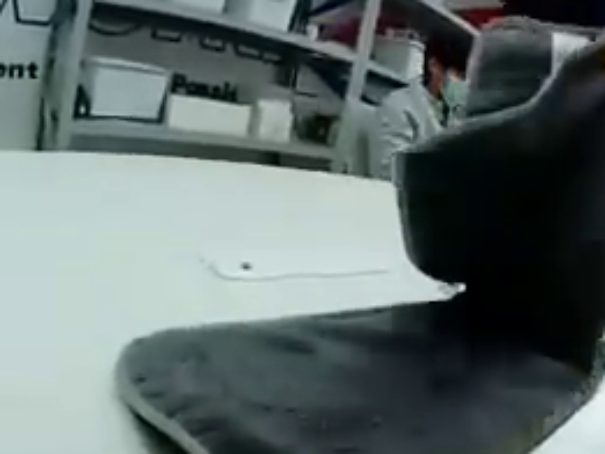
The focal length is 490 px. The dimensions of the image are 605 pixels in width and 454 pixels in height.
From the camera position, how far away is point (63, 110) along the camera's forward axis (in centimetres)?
176.4

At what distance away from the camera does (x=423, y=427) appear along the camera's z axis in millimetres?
207

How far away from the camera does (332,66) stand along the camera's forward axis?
325.0 cm

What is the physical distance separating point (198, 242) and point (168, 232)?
0.034 metres

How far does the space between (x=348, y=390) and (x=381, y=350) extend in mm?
58

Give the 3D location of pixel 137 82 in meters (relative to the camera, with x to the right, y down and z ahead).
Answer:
(-0.748, -0.699, 2.141)

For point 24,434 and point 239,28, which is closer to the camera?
point 24,434

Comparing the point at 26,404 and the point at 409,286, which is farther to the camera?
the point at 409,286

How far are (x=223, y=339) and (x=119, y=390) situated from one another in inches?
2.71

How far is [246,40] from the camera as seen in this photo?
9.183 ft

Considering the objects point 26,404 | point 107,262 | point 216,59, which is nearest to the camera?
point 26,404

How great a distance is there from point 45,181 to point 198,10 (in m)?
1.636

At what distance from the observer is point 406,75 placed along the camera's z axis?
10.248 ft

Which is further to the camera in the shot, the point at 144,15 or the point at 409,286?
the point at 144,15

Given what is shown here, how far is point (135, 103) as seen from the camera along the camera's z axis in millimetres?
2177

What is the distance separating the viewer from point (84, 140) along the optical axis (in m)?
2.340

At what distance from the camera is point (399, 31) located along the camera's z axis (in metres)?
3.546

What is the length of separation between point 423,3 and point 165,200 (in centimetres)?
282.7

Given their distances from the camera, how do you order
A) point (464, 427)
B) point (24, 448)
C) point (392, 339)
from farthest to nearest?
point (392, 339), point (464, 427), point (24, 448)

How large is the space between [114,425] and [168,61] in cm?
269.4

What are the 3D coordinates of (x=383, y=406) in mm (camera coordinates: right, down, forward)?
(40, 83, 218)

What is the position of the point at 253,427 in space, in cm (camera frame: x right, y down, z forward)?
(-1.9, 7.9, 18.3)

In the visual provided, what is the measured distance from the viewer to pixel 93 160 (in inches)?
31.60
